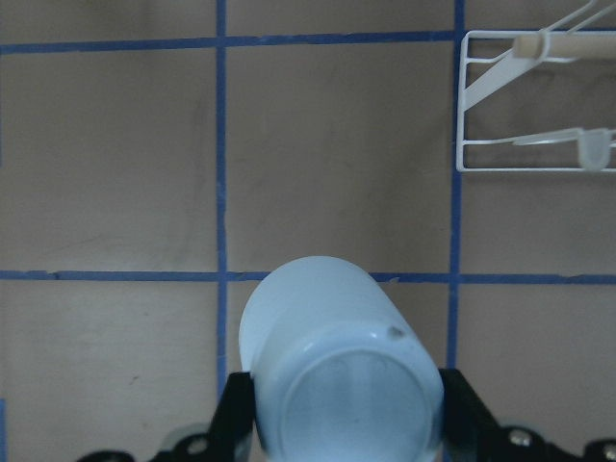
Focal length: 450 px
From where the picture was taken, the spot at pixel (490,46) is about 43 centimetres away.
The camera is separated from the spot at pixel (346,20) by 44 centimetres.
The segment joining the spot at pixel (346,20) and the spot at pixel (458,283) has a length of 28 centimetres.
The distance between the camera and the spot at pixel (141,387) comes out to 48 centimetres.
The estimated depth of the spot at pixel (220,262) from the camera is 47 centimetres.
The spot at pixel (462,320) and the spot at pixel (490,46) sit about 27 centimetres from each other.
